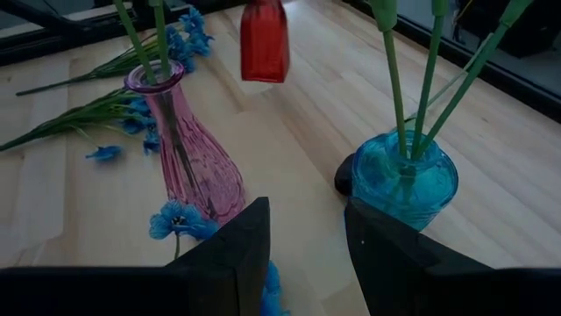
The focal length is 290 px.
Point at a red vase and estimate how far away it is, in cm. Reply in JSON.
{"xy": [264, 33], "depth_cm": 29.7}
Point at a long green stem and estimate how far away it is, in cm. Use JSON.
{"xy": [495, 39], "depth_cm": 15.2}
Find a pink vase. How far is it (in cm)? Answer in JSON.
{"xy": [202, 174], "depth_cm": 21.8}
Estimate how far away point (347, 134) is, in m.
0.328
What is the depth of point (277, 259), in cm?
23.8
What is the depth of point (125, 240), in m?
0.257
